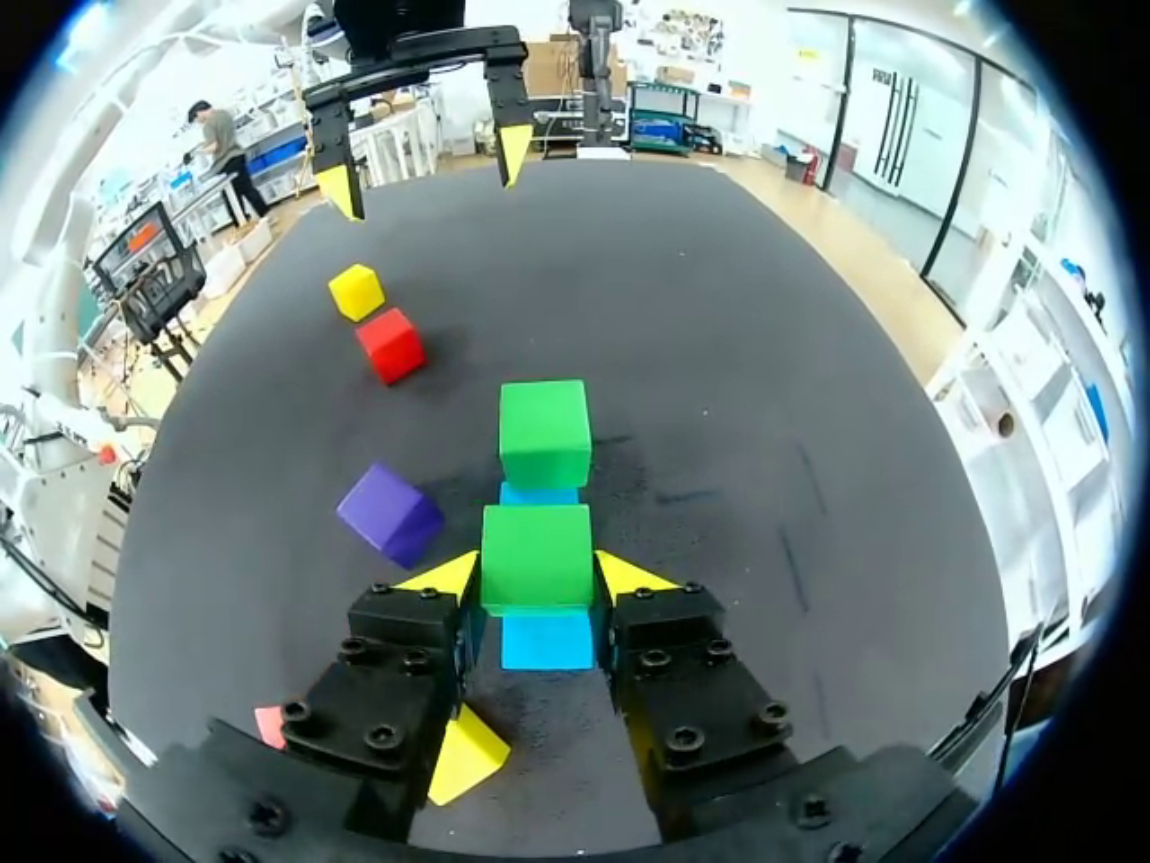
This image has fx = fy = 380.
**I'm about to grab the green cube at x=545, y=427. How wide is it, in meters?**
0.029

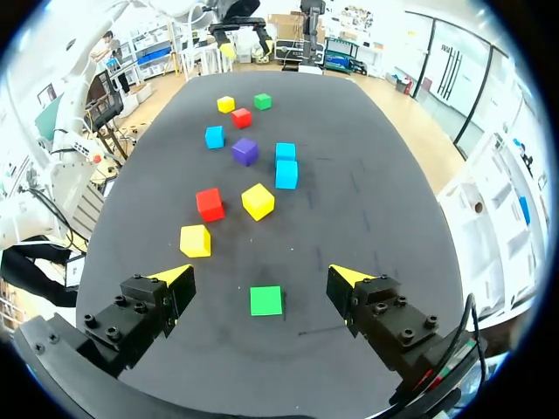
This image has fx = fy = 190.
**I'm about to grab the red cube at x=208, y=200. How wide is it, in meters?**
0.033

